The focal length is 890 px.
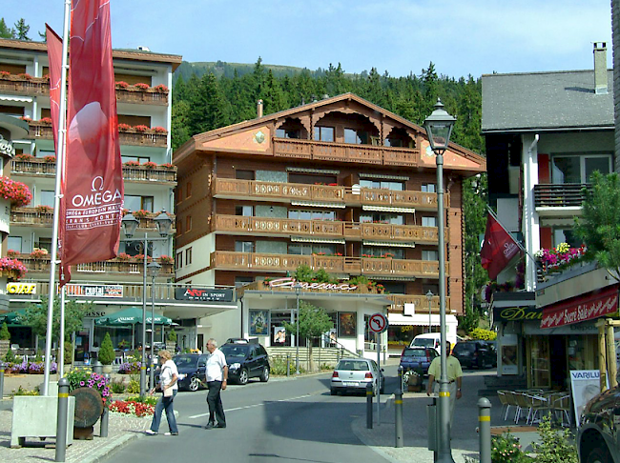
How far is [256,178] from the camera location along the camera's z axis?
5809 cm

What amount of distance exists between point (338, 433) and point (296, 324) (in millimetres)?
27568

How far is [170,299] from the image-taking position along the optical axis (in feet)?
160

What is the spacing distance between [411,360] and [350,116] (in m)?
26.5

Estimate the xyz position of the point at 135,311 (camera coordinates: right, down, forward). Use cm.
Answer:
(-783, 358, 3991)

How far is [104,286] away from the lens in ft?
154

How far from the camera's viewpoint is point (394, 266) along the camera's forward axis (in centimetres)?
5962

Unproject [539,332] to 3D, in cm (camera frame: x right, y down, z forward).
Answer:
(700, 310, 2706)

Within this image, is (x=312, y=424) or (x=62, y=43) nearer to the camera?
(x=62, y=43)

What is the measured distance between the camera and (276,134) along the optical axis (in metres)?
59.0

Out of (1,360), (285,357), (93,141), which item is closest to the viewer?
(93,141)

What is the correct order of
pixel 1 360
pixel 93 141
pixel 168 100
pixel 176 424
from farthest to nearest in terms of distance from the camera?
pixel 168 100
pixel 1 360
pixel 176 424
pixel 93 141

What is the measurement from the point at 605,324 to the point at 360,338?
39703 mm

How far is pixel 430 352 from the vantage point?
128 ft

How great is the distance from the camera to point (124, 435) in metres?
16.4

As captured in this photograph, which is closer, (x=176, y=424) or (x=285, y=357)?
(x=176, y=424)

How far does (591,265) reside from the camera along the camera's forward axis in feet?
61.2

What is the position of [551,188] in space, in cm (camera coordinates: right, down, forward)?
(793, -142, 2909)

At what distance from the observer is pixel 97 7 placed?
50.1ft

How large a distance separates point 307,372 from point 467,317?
29240 mm

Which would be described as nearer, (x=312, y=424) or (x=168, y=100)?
(x=312, y=424)

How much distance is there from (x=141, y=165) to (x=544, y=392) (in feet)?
119

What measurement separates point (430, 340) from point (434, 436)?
119 ft
